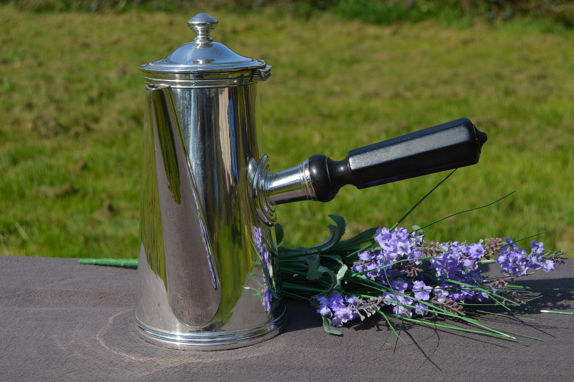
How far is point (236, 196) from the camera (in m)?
0.987
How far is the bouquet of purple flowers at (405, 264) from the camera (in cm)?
103.8
